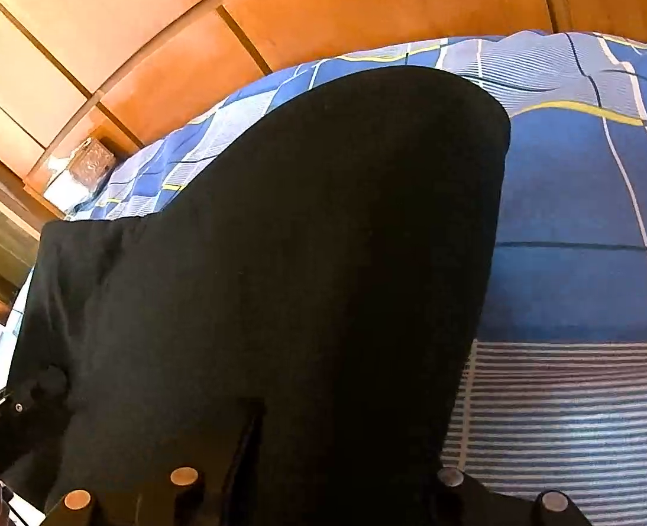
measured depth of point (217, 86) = 50.7 centimetres
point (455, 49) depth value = 28.8 centimetres
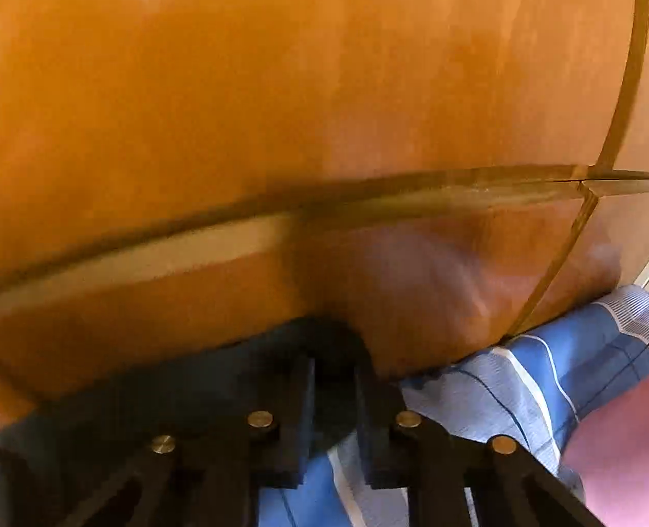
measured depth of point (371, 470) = 6.4 centimetres
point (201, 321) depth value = 13.1 centimetres
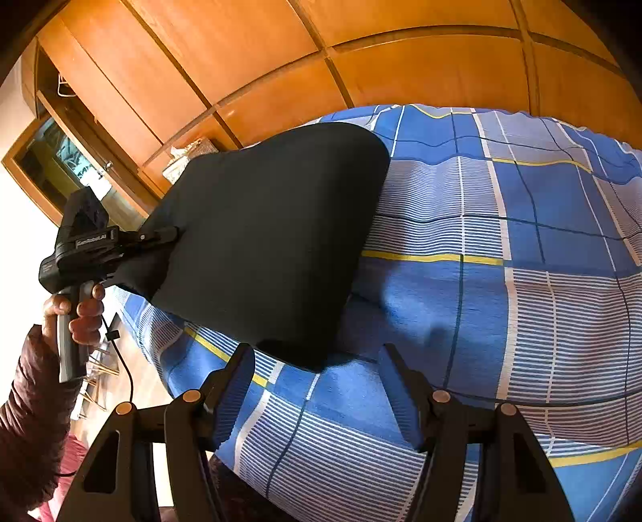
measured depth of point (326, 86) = 38.9 centimetres
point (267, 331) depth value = 15.1 centimetres
